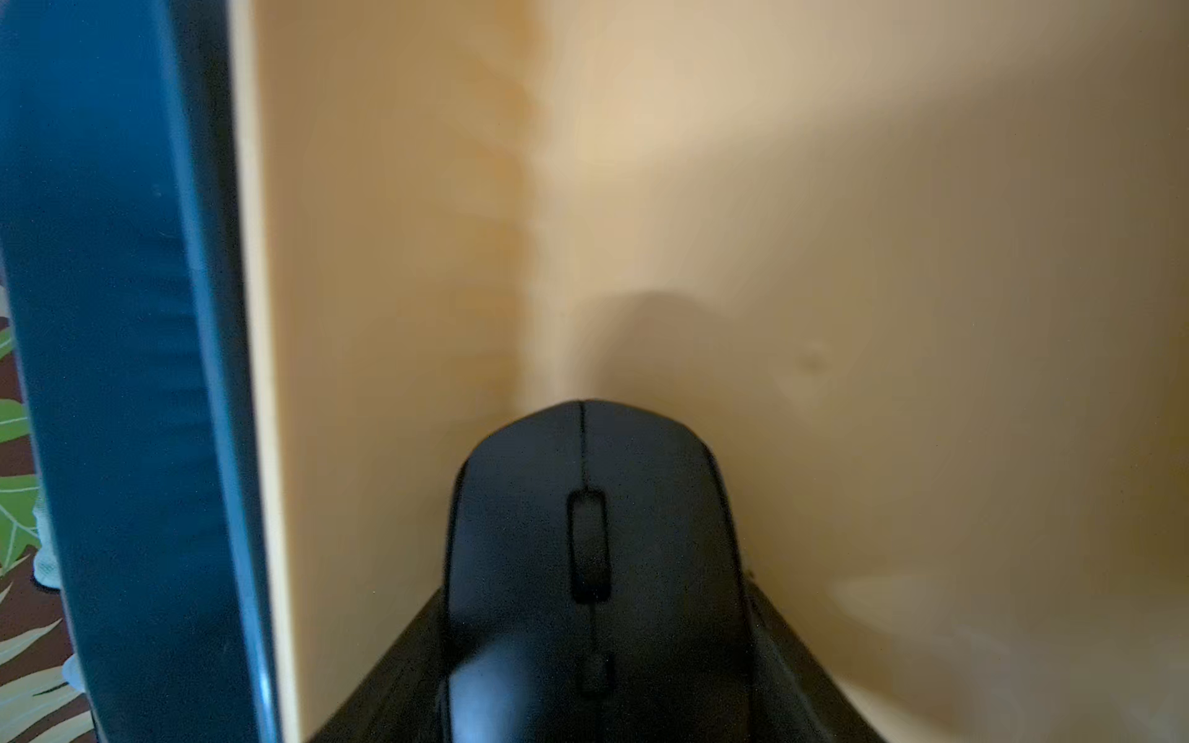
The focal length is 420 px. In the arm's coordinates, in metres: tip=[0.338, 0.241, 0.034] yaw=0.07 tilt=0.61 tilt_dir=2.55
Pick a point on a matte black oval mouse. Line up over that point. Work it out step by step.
Matte black oval mouse: pixel (589, 535)
Spot straight below the gripper: (593, 608)
Offset right in the image: about 0.008 m
Offset up in the image: about 0.025 m
Image right, in the arm's axes = (cos(yaw), sin(yaw)) = (cos(0.07), sin(0.07)) = (0.998, 0.070)
Image up, in the arm's axes = (-sin(yaw), cos(yaw)) = (-0.070, 0.998)
Move = offset right * image right + offset up * image up = 0.008 * (0.998, 0.070) + 0.025 * (-0.070, 0.998) = (0.006, 0.026) m
Target = tip + move = (0.338, 0.241) + (0.006, 0.026) = (0.344, 0.267) m
Distance to move = sqrt(0.006^2 + 0.026^2) = 0.027 m
Lined up already (within 0.02 m)? 0.027 >= 0.02, so no
